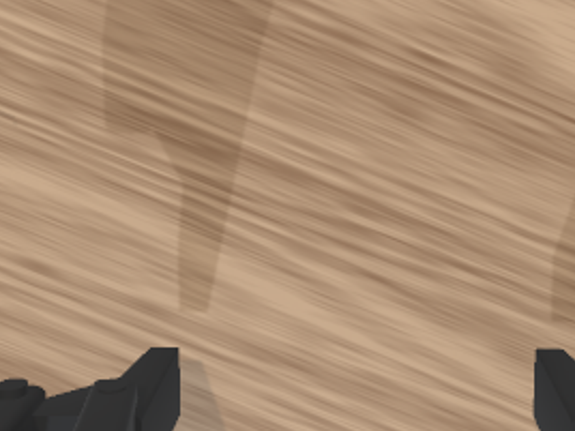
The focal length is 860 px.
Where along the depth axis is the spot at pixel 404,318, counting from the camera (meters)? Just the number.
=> 0.164
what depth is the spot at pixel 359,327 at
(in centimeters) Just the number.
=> 16.5
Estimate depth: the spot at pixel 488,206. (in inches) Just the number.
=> 6.2
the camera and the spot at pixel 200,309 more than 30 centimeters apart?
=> No.
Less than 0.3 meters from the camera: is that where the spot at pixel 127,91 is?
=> Yes.
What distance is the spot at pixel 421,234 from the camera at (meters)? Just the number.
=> 0.160
